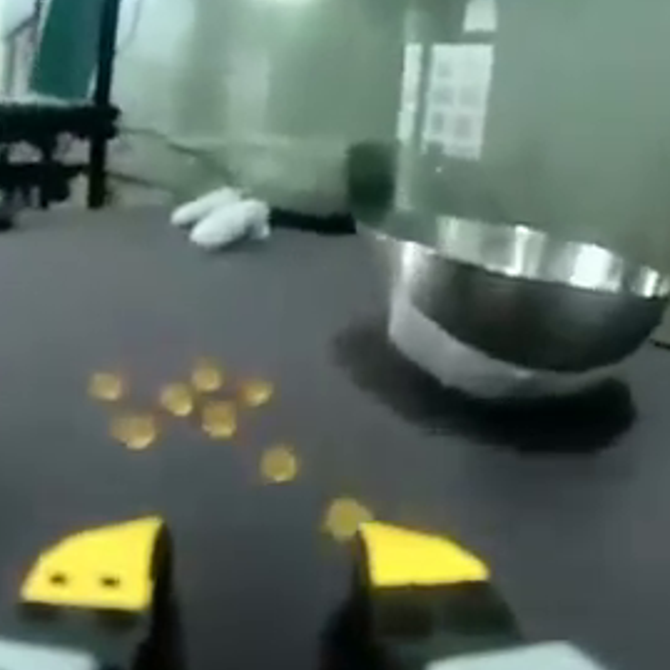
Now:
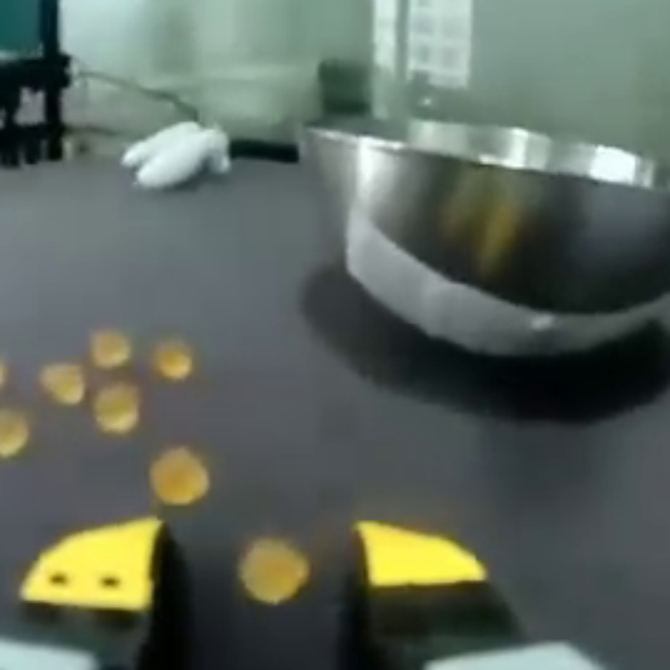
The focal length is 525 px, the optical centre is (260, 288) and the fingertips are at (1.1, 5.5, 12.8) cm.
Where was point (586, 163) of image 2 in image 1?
[570, 261]
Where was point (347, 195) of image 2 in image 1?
[393, 280]
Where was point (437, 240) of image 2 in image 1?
[454, 316]
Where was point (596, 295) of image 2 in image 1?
[565, 359]
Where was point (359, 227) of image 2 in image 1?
[400, 304]
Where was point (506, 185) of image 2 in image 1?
[505, 284]
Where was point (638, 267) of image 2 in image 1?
[598, 341]
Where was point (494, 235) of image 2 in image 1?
[493, 315]
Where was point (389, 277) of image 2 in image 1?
[419, 340]
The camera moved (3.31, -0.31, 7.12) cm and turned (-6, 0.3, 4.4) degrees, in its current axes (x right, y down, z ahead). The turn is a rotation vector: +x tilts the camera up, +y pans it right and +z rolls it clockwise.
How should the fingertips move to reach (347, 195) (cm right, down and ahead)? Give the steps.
Same point in image 1: (393, 280)
Lens distortion: too large to triangulate
Estimated depth ≈ 18.0 cm
Right of the camera = (x − centre x) × depth ÷ focal length = (347 − 260) × 18.0 ÷ 525 = 3.0 cm
Down from the camera = (y − centre y) × depth ÷ focal length = (195 − 288) × 18.0 ÷ 525 = -3.2 cm
Offset = (right, down, depth) − fingertips = (3.0, -3.2, 18.0) − (1.1, 5.5, 12.8) = (1.9, -8.7, 5.2) cm
Between the fingers? no
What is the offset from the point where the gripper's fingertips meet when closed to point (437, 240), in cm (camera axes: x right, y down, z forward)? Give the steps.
Same point in image 1: (454, 316)
Lens distortion: too large to triangulate
Estimated depth ≈ 15.6 cm
Right of the camera ≈ 5.5 cm
Down from the camera ≈ -1.5 cm
Offset = (right, down, depth) − fingertips = (5.5, -1.5, 15.6) − (1.1, 5.5, 12.8) = (4.4, -7.0, 2.8) cm
Between the fingers? no
